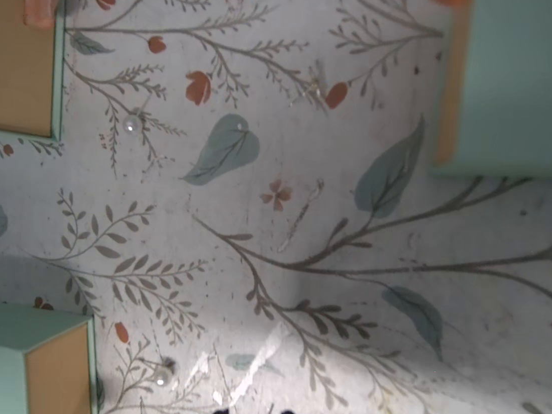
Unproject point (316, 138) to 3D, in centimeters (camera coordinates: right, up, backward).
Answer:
(1.4, 2.2, -12.2)

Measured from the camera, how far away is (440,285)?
11.3cm

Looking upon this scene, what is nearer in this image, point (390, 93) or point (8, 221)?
point (390, 93)

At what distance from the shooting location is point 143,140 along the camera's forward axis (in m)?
0.139

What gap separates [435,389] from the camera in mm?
115

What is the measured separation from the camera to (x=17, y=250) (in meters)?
0.160

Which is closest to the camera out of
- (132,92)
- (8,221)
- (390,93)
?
(390,93)

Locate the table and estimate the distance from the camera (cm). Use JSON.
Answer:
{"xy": [363, 267], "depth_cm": 11.9}

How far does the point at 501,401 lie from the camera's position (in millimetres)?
110

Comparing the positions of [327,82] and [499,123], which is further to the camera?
[327,82]

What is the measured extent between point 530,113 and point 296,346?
0.316ft

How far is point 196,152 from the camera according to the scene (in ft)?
0.439

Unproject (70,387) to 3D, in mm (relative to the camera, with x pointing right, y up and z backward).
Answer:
(-90, -74, -137)

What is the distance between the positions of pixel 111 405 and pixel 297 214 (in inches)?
4.83

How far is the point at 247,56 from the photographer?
0.128 metres

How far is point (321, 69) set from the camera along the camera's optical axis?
0.398ft

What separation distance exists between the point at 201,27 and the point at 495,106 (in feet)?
0.336

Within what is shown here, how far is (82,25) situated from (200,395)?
0.154 meters
